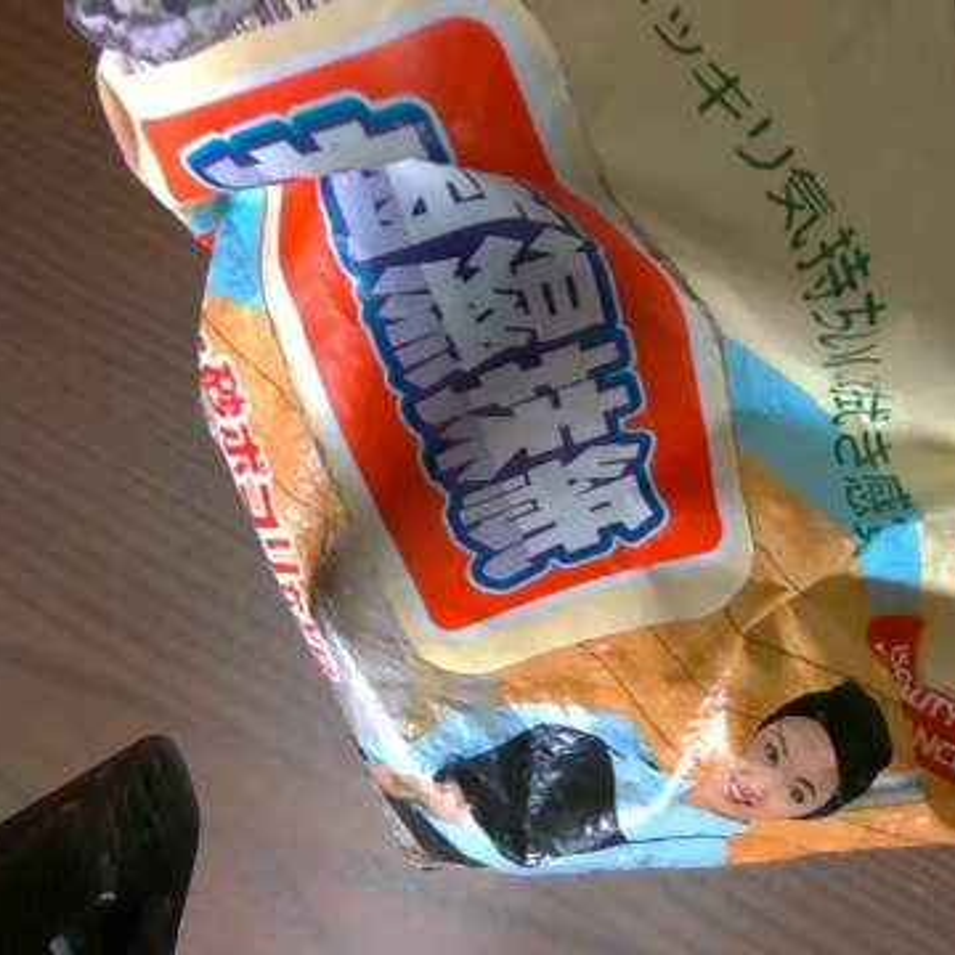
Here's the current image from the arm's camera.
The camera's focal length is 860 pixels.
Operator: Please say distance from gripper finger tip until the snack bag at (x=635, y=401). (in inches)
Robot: approx. 1.7 inches
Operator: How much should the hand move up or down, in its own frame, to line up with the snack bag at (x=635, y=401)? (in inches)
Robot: up by 1.4 inches
